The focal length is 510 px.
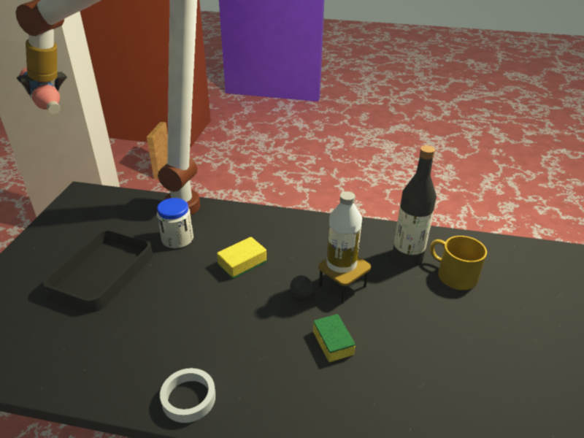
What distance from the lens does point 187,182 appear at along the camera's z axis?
53.57 inches

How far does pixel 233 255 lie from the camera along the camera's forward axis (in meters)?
1.201

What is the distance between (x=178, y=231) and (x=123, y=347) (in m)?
0.318

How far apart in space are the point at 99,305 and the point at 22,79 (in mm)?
634

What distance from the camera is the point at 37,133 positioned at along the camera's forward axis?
2055 mm

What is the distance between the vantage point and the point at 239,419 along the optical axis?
0.908 metres

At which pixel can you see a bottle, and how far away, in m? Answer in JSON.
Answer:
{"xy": [44, 95], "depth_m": 1.332}

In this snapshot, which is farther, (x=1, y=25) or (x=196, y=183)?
(x=196, y=183)

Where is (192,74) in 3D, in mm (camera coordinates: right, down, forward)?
(-227, -330, 1169)

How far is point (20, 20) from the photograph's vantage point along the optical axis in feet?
3.987

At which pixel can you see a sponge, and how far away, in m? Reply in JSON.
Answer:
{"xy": [241, 258], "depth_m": 1.195}

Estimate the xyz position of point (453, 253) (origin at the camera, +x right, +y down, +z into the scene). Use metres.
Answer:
(0.385, 0.083, 1.223)

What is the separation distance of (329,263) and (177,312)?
346 millimetres

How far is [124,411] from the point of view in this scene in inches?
36.18

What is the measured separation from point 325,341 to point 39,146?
1.628m

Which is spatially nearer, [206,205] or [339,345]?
[339,345]

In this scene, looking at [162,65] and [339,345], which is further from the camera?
[162,65]

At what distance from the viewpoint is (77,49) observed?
185.9cm

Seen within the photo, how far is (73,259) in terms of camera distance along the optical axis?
1.204 m

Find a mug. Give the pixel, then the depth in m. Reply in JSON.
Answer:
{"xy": [458, 268], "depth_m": 1.141}
